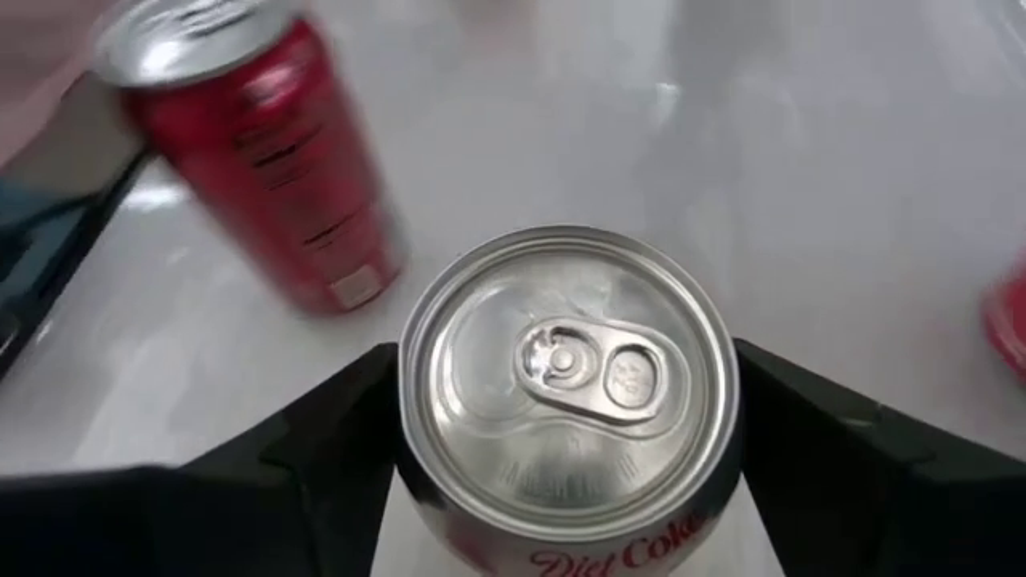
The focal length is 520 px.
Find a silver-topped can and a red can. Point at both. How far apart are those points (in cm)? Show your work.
Silver-topped can: at (571, 393), depth ≈ 7.9 cm
Red can: at (215, 64), depth ≈ 13.0 cm
Gap in the image plane ≈ 11.0 cm
Depth gap = 13.0 − 7.9 = 5.1 cm
Distance = √(gap in the image plane² + depth gap²) = √(11.0² + 5.1²) = 12.1 cm
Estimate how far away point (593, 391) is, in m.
0.08
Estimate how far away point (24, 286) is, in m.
0.24
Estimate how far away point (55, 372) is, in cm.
23.0
